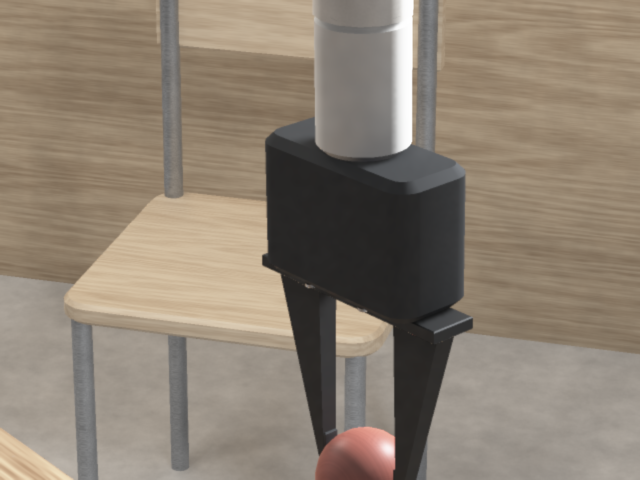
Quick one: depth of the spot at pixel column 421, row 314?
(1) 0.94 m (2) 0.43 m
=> (1)
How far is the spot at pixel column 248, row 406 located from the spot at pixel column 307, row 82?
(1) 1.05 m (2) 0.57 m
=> (2)
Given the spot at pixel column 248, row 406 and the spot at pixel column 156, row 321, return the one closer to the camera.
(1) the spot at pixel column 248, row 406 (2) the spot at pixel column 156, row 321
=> (2)
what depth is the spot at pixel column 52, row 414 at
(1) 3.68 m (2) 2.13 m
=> (1)
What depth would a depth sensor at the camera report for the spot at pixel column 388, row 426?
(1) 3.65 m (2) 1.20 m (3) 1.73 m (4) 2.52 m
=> (1)
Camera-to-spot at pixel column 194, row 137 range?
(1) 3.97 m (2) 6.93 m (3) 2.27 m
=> (1)
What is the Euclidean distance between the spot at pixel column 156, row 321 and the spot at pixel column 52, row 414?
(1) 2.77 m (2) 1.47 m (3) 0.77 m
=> (3)
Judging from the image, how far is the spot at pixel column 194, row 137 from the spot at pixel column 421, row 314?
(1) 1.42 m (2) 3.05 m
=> (2)
